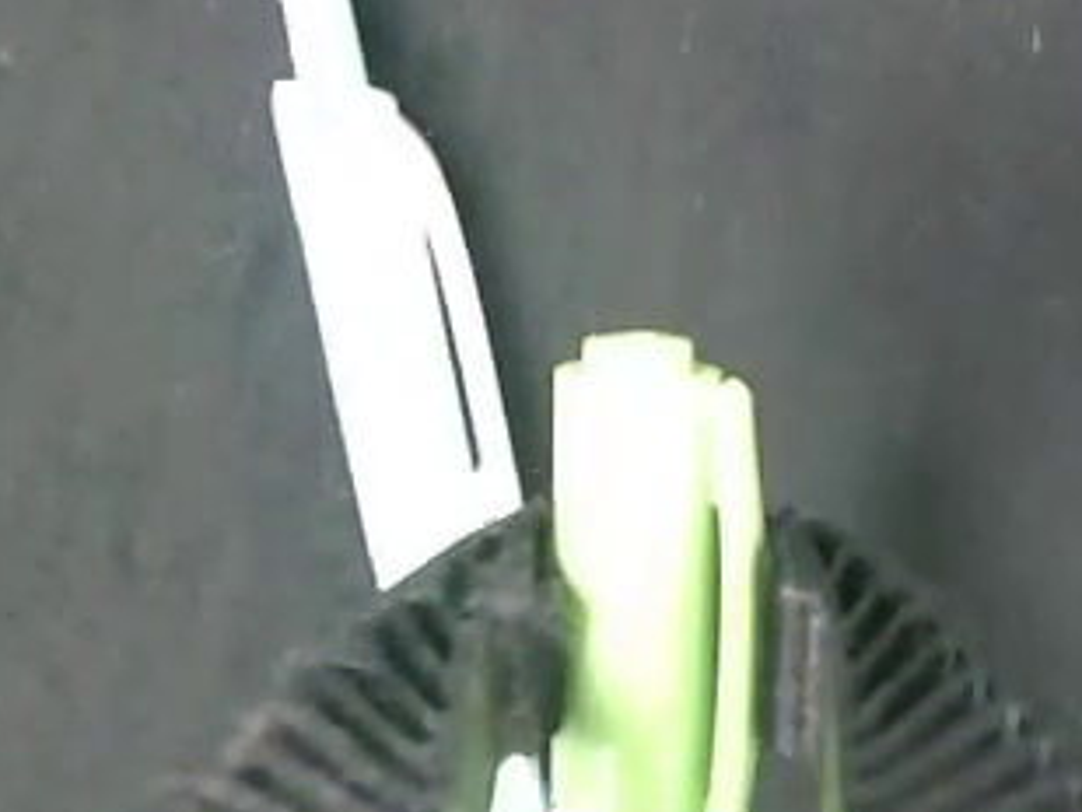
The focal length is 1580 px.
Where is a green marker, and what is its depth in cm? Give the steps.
Pixel: (660, 491)
Edges: (551, 765), (754, 767)
Span in pixels = √((754 − 551)² + (767 − 765)²) = 203 px
Physical span ≈ 1.6 cm
Distance from the camera = focal length × physical span / span in pixels = 1580 × 1.6 / 203 = 12.5 cm
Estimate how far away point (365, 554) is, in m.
0.162
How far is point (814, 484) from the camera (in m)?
0.160
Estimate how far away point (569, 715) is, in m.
0.125
